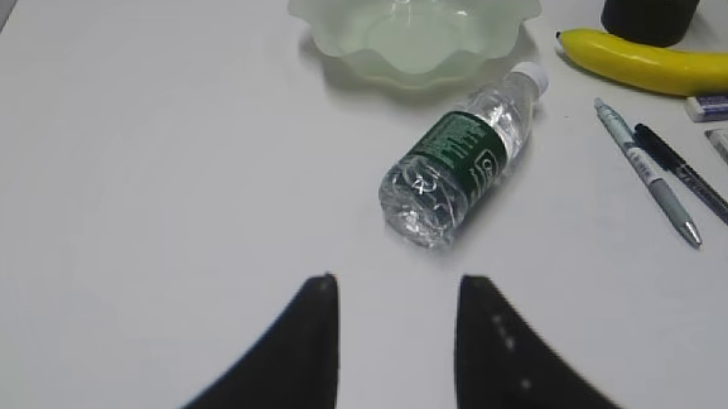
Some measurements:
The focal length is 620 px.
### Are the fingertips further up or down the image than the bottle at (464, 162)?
The fingertips are further down in the image.

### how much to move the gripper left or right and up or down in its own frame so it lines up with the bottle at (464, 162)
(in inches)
You'd move 2.0 in right and 3.2 in down.

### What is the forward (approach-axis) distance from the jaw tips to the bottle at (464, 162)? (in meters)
About 0.282 m, forward only.

